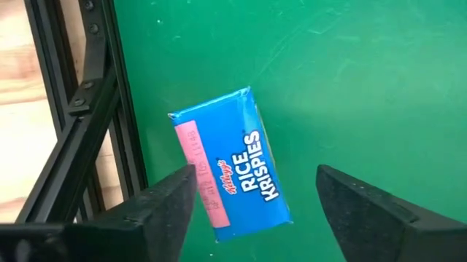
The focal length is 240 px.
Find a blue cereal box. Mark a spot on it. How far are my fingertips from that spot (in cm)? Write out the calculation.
Where the fingertips would meet: pixel (257, 174), depth ≈ 11.0 cm
Blue cereal box: pixel (220, 129), depth ≈ 11.2 cm
Forward = object depth − fingertip depth = 11.2 − 11.0 = 0.2 cm
Right of the fingertips ≈ -1.7 cm
Down from the fingertips ≈ -2.1 cm
Distance = √(forward² + right² + down²) = √(0.2² + (-1.7)² + (-2.1)²) = 2.7 cm
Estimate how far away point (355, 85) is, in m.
0.22
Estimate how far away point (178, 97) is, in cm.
23.4
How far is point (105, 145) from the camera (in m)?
0.24
